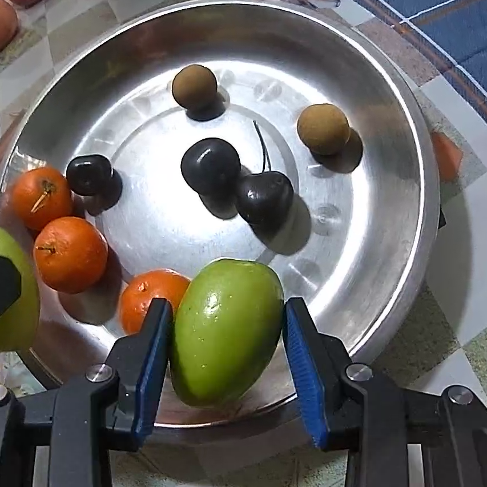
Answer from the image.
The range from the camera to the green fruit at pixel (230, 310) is 10.4 centimetres.
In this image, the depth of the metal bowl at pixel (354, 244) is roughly 15.2 centimetres.
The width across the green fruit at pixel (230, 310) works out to 3.4 centimetres.
